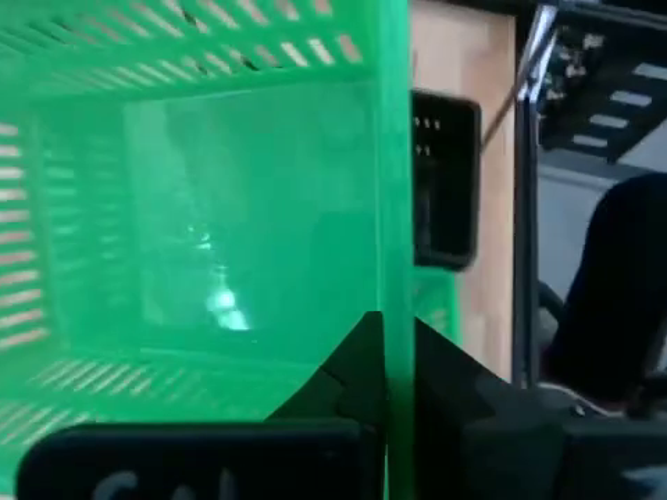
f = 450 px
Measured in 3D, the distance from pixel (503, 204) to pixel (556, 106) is 0.25m.
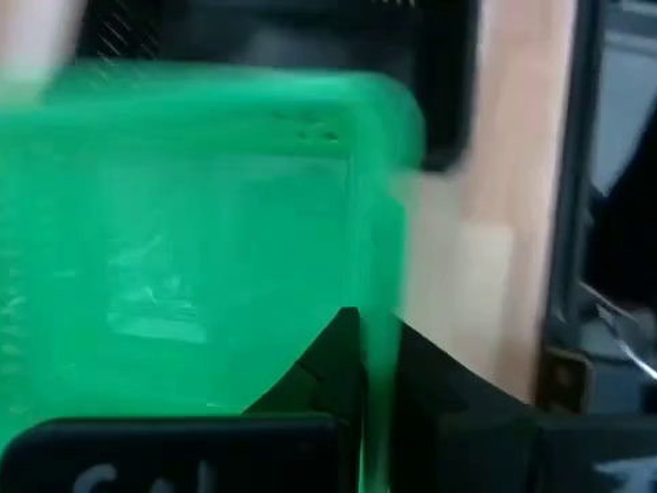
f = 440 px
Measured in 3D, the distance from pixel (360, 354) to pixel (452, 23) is 0.16m.
